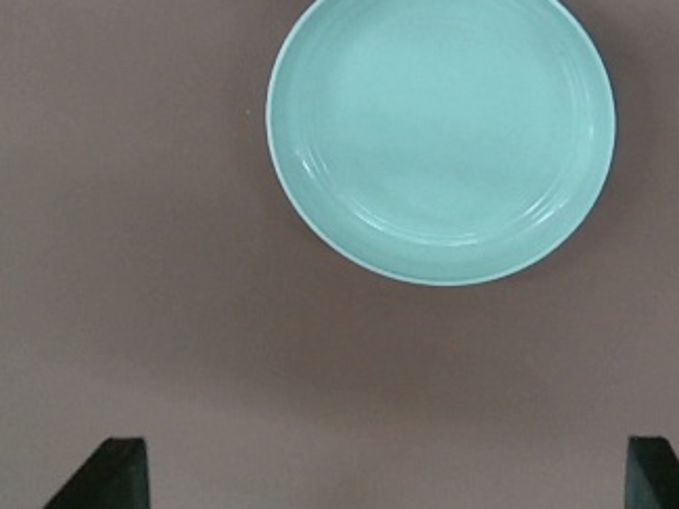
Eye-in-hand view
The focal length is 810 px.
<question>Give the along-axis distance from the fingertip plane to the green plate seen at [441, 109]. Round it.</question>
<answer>~31 centimetres</answer>
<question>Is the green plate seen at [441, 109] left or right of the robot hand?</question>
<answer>right</answer>
